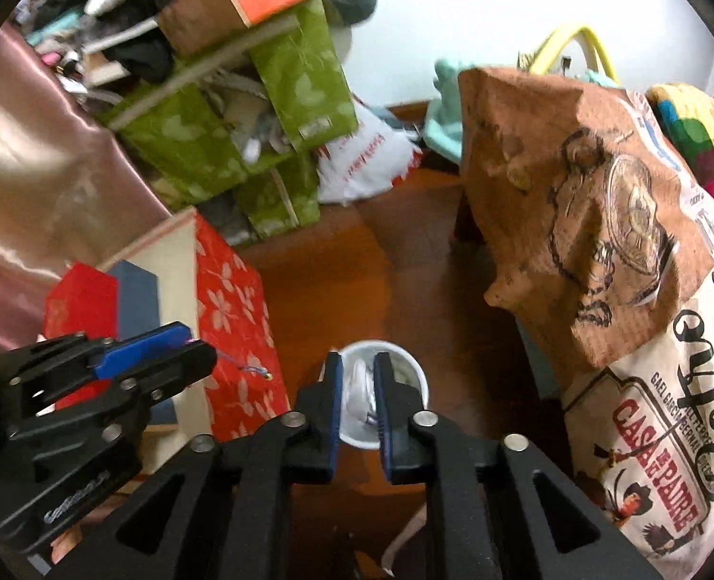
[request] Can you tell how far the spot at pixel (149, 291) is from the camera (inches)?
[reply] ~16.1 inches
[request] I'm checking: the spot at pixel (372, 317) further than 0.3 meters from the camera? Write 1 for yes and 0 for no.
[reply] 1
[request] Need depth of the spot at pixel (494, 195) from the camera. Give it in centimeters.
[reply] ~40.0 centimeters
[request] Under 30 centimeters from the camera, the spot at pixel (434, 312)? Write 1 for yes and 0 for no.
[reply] 0
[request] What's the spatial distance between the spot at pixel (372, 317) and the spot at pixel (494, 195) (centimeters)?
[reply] ~41.1 centimeters
